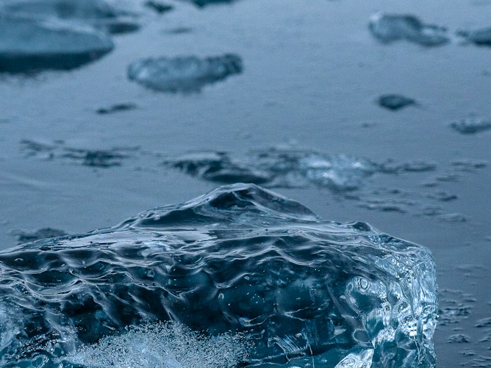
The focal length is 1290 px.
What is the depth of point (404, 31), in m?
5.69
